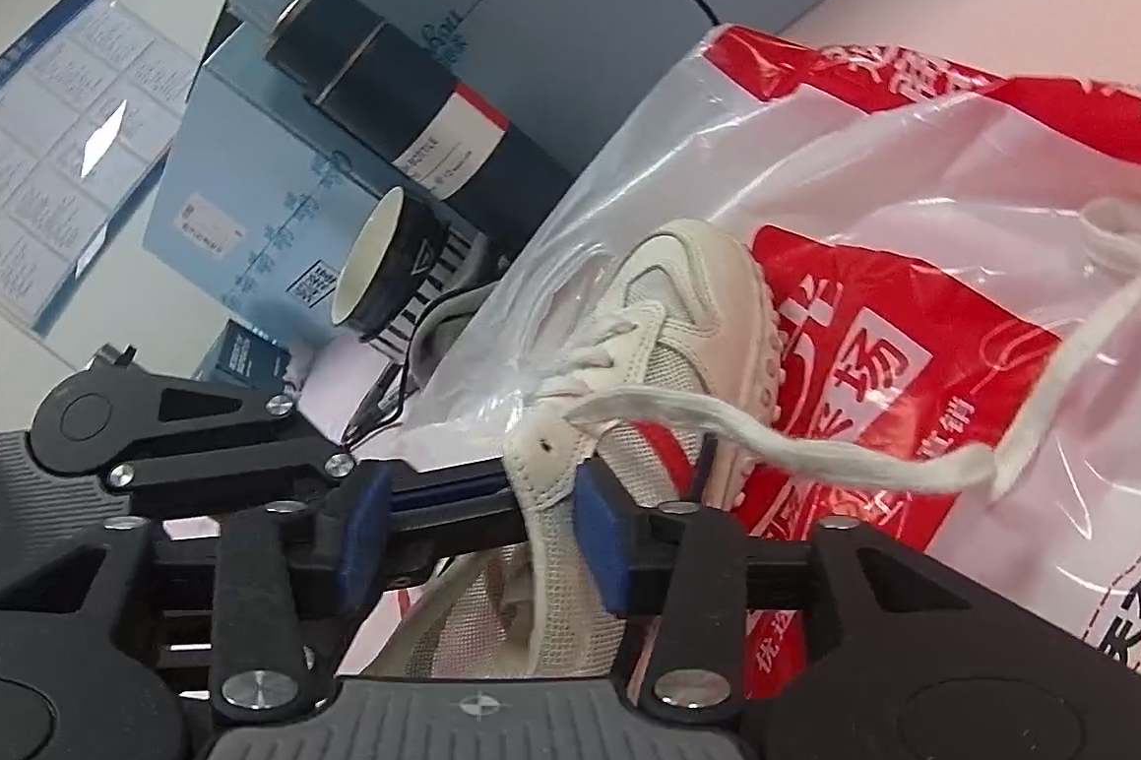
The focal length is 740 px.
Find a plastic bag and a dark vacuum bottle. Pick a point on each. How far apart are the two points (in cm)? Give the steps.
Plastic bag: pixel (904, 195), depth ≈ 21.8 cm
Dark vacuum bottle: pixel (379, 85), depth ≈ 40.4 cm
Offset across the image ≈ 21.7 cm
Depth offset = 40.4 − 21.8 = 18.6 cm
Total distance = √(offset across the image² + depth offset²) = √(21.7² + 18.6²) = 28.6 cm
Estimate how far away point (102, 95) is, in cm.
232.6
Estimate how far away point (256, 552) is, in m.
0.085
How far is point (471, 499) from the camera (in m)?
0.180
